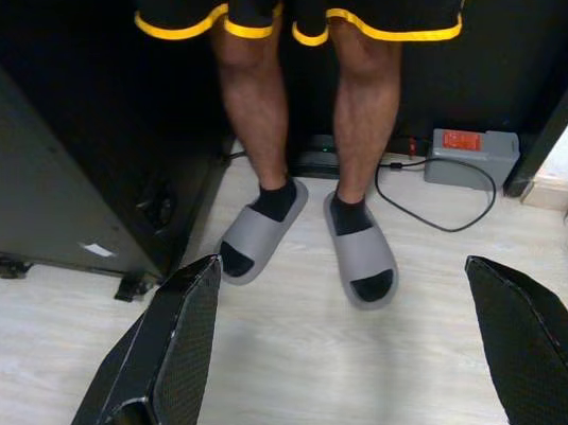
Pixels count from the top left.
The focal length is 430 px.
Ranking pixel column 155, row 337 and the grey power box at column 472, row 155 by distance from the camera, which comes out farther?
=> The grey power box at column 472, row 155
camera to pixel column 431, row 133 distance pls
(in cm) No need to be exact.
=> 90 cm
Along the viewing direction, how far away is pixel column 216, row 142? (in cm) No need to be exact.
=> 91 cm
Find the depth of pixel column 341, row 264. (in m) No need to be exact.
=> 0.83 m
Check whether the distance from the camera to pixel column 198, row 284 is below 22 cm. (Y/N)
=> Y
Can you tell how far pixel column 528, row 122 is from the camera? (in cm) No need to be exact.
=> 81 cm
